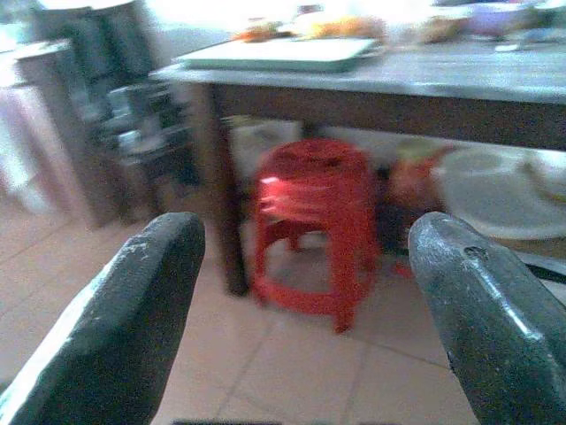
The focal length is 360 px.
Which of these is closer to the viewer: the spot at pixel column 117, row 310 or the spot at pixel column 215, row 410?
a. the spot at pixel column 117, row 310
b. the spot at pixel column 215, row 410
Answer: a.
Please estimate how far the spot at pixel column 232, row 237 lies from the spot at pixel column 117, row 310.
a. 0.569 meters
b. 0.959 meters
c. 0.337 meters
Answer: b.
Along the viewing direction, how far away is the spot at pixel column 500, row 354?
a. 0.042 meters
b. 0.028 meters
c. 0.062 meters
Answer: c.
camera to the spot at pixel column 490, row 400 distance pls
a. 0.172 meters
b. 0.041 meters
c. 0.106 meters
d. 0.066 meters
Answer: d.
What depth does the camera see the spot at pixel column 232, row 237 at?
a. 1.009 meters
b. 0.249 meters
c. 2.029 meters
d. 0.502 meters
Answer: a.
Tell me how far into the scene the spot at pixel column 147, row 292 sits, measured from the camera.
a. 0.105 meters
b. 0.064 meters
Answer: b.
Give the depth of the spot at pixel column 349, row 397 relative to the camera.
a. 0.869 meters
b. 1.333 meters
Answer: a.
